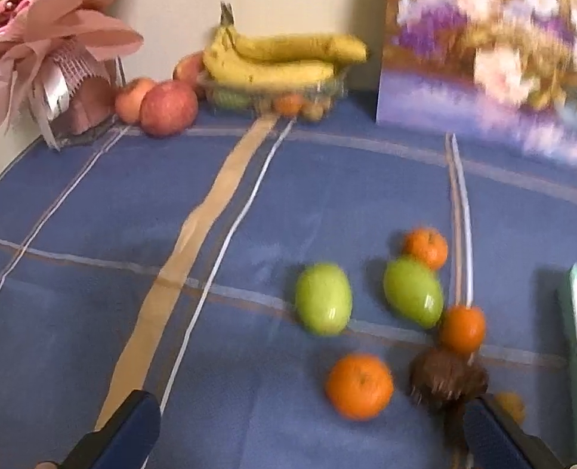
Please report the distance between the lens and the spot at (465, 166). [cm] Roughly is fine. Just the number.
37
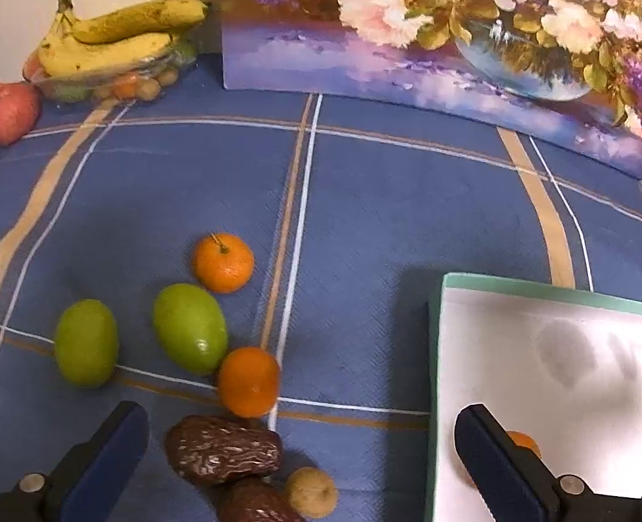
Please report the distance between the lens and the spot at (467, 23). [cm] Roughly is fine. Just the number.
28
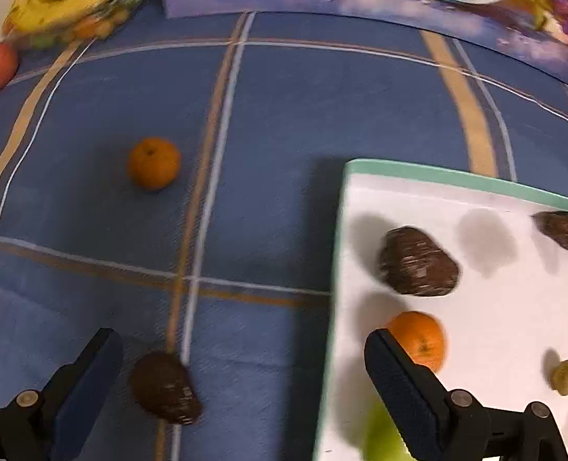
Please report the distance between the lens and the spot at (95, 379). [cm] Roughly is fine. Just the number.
7
